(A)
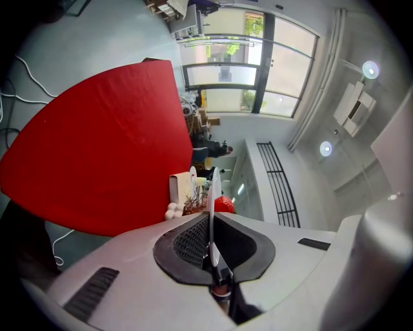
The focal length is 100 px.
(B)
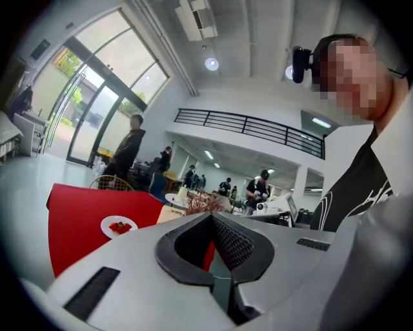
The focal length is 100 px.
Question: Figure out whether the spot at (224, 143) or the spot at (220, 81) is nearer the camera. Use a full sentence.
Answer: Looking at the spot at (220, 81) and the spot at (224, 143), the camera sits closer to the spot at (224, 143).

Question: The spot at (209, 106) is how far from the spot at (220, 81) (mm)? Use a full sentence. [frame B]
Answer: The spot at (220, 81) and the spot at (209, 106) are 1784 mm apart.

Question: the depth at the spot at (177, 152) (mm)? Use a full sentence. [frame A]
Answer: The image puts the spot at (177, 152) at a depth of 573 mm.

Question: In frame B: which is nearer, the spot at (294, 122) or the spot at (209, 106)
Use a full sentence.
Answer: Between the spot at (209, 106) and the spot at (294, 122), the nearer to the camera turns out to be the spot at (294, 122).

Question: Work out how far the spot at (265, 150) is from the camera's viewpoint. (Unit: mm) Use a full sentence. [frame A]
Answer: The camera is separated from the spot at (265, 150) by 4106 mm.

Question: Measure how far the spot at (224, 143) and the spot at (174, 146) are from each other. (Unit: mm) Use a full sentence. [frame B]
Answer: Measured in 3D, the distance from the spot at (224, 143) to the spot at (174, 146) is 2870 mm.

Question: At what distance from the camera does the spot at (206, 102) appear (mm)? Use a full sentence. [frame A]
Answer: The camera sees the spot at (206, 102) at a depth of 3366 mm.

